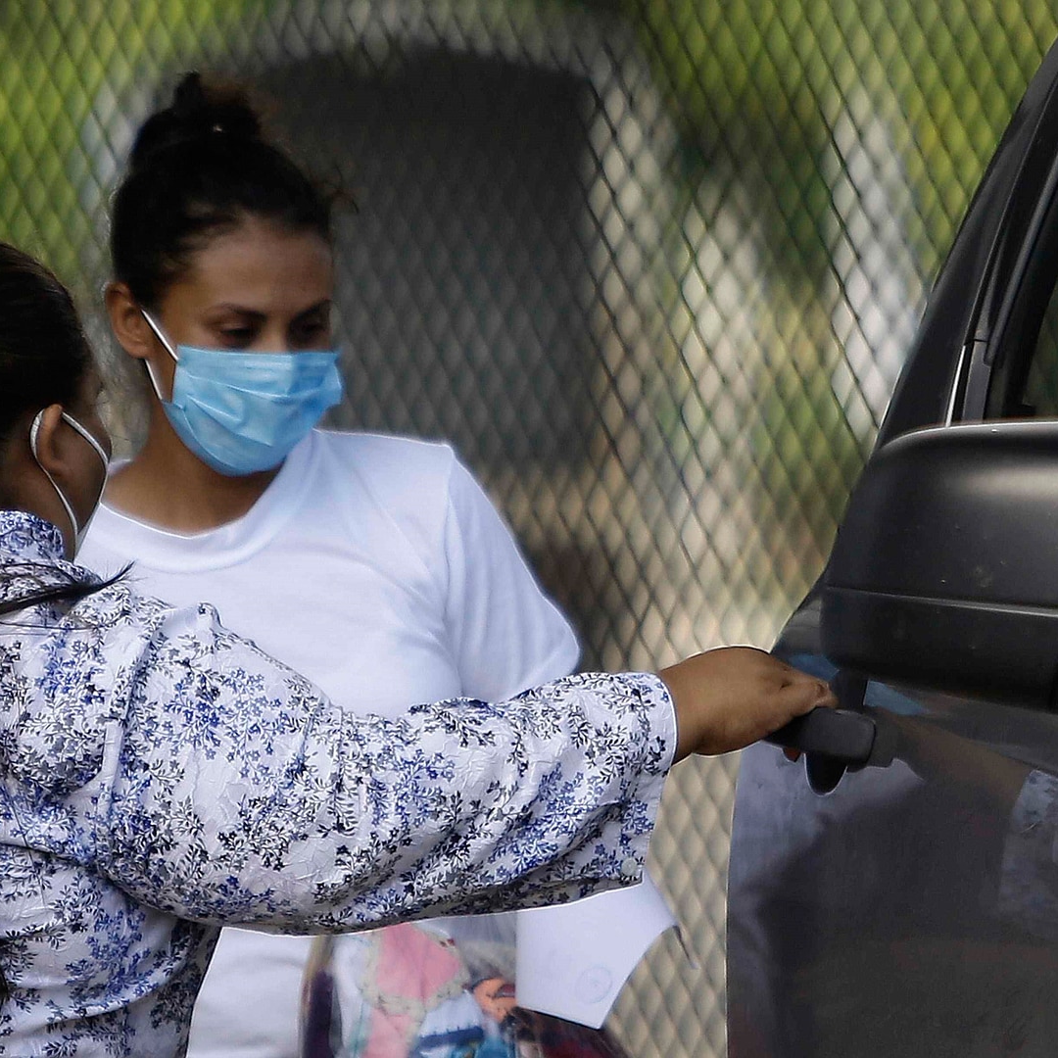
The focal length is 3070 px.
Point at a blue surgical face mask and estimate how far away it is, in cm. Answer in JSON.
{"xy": [247, 402], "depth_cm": 291.2}
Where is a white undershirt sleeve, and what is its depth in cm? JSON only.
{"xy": [497, 602], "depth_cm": 290.8}
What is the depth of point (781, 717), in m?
2.28
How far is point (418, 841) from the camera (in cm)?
210.5
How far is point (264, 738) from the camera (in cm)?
207.7
